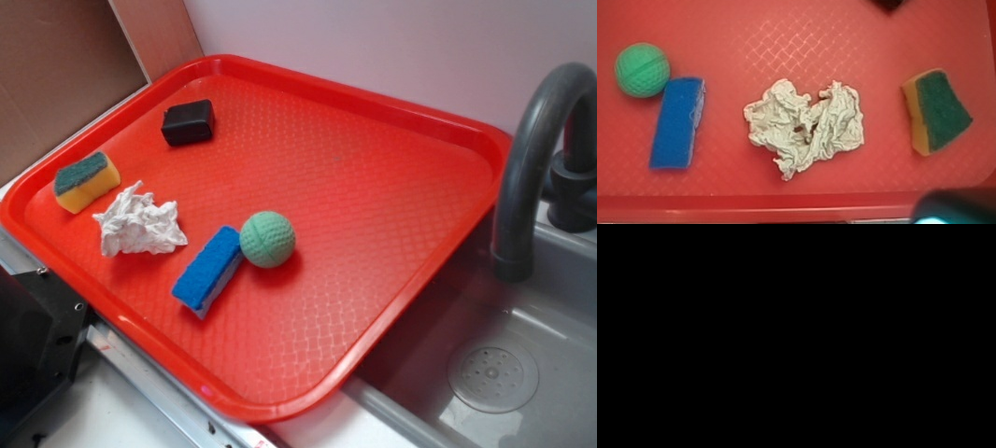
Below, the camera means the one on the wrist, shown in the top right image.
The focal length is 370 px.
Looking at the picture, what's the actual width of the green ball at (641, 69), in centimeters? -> The green ball at (641, 69): about 4 cm.
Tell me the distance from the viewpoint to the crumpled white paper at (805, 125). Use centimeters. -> Approximately 27 cm.
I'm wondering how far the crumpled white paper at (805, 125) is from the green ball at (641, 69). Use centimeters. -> Around 12 cm, point to point.
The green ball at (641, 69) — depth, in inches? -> It's about 10 in away.
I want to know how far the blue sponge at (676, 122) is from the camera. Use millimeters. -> I'd say 273 mm.
